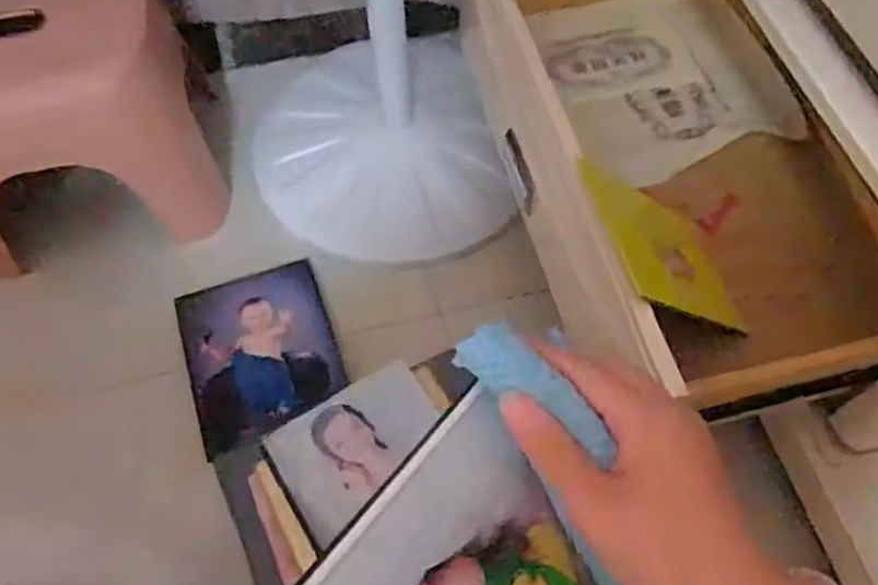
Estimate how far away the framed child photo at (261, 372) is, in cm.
76.5
